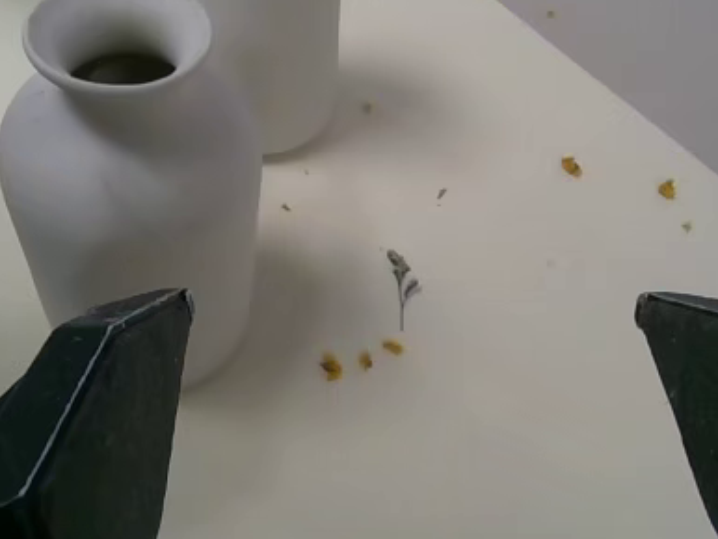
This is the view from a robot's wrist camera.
Measured from the camera, point [110, 428] is 7.3 cm away.
The camera is separated from point [218, 207] by 20.9 cm.
The distance from point [82, 166] to point [110, 428] is 13.2 cm.
